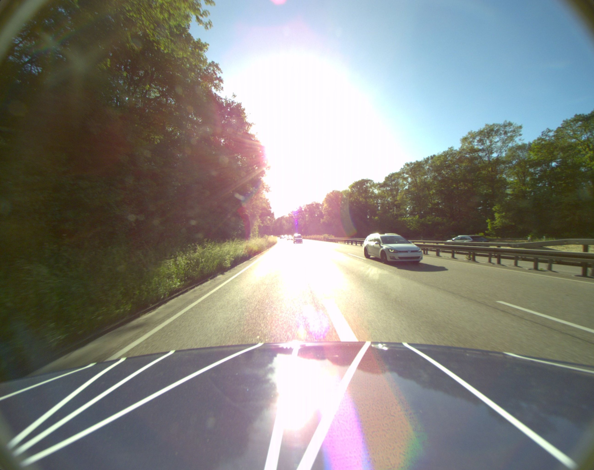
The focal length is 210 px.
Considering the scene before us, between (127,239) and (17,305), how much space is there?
7.04 meters

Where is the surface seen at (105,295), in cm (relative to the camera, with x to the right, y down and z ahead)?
(-371, 112, 401)

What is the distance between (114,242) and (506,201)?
57.2 metres

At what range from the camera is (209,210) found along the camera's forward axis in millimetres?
16326

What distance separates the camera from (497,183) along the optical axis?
49.2 meters

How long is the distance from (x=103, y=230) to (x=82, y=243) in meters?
0.88

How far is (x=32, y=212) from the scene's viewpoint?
5.73 m

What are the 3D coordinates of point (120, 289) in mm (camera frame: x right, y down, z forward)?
(-3813, 1112, 4475)

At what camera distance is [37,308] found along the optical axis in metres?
3.07

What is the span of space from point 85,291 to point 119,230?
16.1ft

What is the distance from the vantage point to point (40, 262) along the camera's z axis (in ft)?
16.5

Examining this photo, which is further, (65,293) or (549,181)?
(549,181)

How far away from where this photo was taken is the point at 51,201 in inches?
284

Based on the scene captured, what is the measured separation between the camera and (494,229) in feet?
139

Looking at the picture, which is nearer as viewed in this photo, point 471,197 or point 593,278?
point 593,278

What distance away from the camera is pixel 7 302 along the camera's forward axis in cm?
283

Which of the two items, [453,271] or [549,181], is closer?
[453,271]

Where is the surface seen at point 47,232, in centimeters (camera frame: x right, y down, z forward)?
(-738, -15, 614)

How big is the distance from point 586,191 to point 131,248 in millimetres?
58536

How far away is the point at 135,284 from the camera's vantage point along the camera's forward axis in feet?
16.1

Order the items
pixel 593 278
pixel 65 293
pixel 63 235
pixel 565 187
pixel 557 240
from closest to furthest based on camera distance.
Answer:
pixel 65 293 → pixel 63 235 → pixel 593 278 → pixel 557 240 → pixel 565 187

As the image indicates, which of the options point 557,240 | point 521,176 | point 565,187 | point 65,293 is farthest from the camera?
point 521,176

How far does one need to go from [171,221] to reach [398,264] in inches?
493
